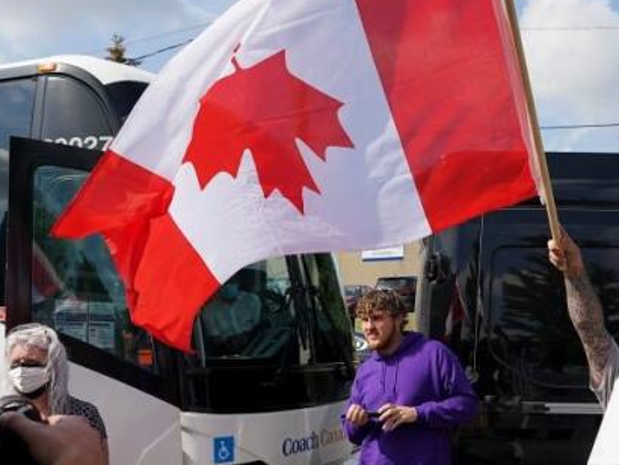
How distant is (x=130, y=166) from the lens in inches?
120

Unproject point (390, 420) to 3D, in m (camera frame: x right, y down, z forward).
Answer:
(0.37, 0.87, 4.11)

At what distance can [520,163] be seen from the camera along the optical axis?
309 centimetres

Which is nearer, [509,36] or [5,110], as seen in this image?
[509,36]

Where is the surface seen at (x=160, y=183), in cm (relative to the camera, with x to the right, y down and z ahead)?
(-47, -15, 305)

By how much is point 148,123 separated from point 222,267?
538 mm

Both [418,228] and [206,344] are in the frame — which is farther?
[206,344]

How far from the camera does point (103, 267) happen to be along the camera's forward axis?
478 centimetres

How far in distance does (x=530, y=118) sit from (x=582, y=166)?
1903 millimetres

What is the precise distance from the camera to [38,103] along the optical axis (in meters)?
5.43

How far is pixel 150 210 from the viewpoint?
3.04 meters

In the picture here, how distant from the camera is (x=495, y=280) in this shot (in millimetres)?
4546

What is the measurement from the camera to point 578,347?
4.40 metres

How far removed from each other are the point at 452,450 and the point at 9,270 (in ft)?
7.48

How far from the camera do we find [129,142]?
307 centimetres

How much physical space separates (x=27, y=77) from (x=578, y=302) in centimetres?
361

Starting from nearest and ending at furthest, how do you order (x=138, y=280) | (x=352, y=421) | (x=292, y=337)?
(x=138, y=280), (x=352, y=421), (x=292, y=337)

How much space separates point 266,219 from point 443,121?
27.6 inches

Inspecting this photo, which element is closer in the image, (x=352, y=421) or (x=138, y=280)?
(x=138, y=280)

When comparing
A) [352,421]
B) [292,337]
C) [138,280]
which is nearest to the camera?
[138,280]

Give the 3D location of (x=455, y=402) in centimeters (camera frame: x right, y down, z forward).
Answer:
(68, 80, 414)

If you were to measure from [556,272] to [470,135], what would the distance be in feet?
5.27

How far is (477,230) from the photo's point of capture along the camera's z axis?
4603 millimetres
